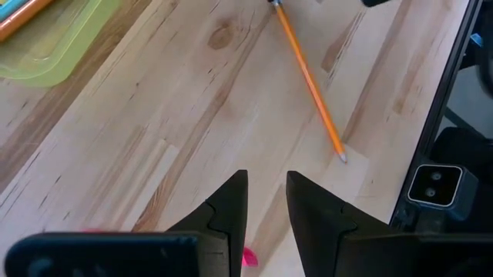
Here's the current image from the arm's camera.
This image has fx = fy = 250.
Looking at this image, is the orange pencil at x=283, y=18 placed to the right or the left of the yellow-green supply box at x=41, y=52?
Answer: Right
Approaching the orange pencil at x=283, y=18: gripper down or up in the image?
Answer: Up
